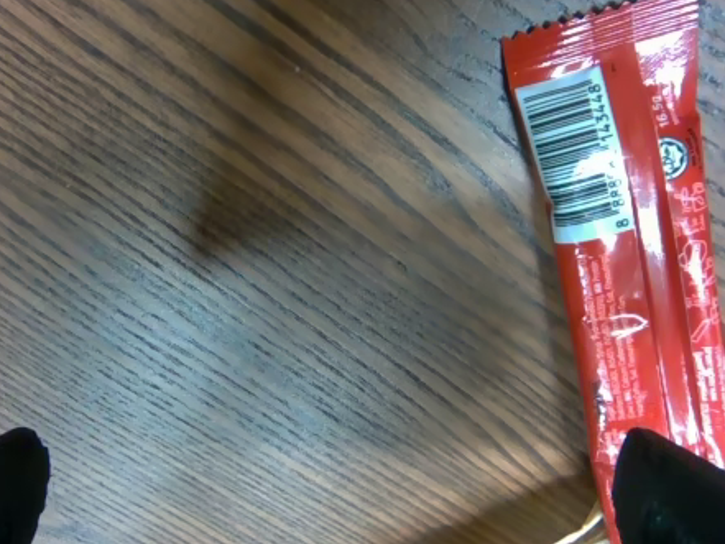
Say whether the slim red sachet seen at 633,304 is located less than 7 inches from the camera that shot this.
yes
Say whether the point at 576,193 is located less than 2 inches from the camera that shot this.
no
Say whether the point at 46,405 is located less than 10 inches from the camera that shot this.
yes
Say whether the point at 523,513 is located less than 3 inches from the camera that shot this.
no
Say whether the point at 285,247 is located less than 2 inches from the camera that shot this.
no
